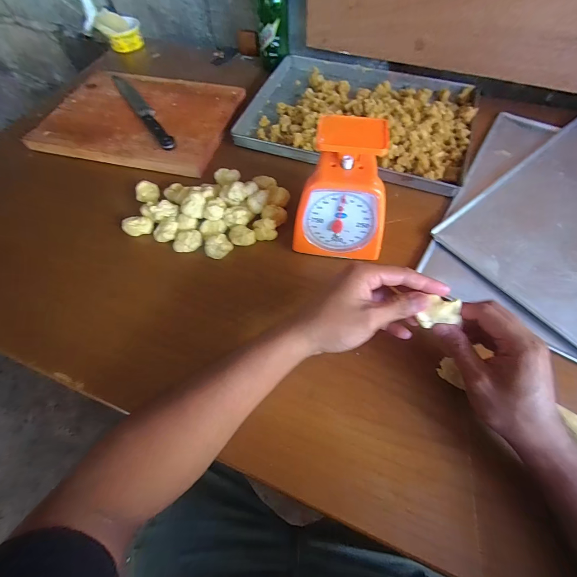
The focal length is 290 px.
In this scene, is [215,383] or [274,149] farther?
[274,149]

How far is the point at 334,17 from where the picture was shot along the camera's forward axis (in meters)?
0.588

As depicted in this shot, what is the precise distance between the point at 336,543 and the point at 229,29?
1156 mm

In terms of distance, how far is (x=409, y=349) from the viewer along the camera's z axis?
35.1 centimetres

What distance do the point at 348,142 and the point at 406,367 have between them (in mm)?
267

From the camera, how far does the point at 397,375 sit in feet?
1.120

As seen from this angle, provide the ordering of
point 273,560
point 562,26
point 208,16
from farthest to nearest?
point 208,16 > point 562,26 > point 273,560

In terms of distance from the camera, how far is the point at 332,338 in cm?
26.4

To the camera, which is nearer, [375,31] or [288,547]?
[288,547]

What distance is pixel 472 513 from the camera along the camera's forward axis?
0.279 meters

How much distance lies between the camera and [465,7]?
1.657 ft

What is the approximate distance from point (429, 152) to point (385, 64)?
310 mm

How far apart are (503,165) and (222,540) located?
756 mm

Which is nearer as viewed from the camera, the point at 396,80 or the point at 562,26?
the point at 562,26

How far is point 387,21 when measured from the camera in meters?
0.565

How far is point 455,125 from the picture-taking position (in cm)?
52.5

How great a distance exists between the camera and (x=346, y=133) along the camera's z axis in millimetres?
312

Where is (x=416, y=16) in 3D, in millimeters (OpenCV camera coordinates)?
(242, -514, 542)

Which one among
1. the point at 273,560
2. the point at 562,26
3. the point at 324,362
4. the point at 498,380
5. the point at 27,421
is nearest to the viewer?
the point at 498,380

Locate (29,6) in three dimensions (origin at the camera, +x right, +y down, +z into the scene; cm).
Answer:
(-90.3, -98.3, 100.1)

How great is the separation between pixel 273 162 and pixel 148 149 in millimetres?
234

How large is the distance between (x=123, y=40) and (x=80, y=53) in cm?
57.6

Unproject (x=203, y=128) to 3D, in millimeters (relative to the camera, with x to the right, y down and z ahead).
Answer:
(-163, -305, 548)
